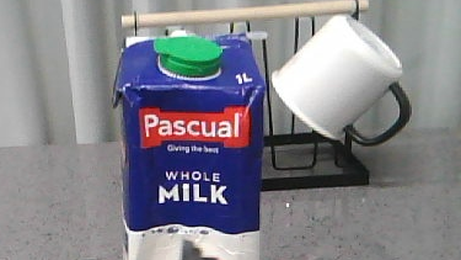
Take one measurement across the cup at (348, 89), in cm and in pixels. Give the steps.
True size: about 10.1 cm
Endpoints: (310, 126), (390, 50)
Apparent size = sqrt((390 - 310)^2 + (126 - 50)^2) = 110 px
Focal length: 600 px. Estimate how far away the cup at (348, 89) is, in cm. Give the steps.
Distance from the camera = focal length * true size / apparent size = 600 * 10.1 / 110 = 55.1 cm
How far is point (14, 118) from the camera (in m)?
0.780
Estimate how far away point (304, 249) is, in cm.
50.8
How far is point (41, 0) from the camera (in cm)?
73.3
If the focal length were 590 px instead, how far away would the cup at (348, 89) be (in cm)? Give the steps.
Distance from the camera = focal length * true size / apparent size = 590 * 10.1 / 110 = 54.2 cm
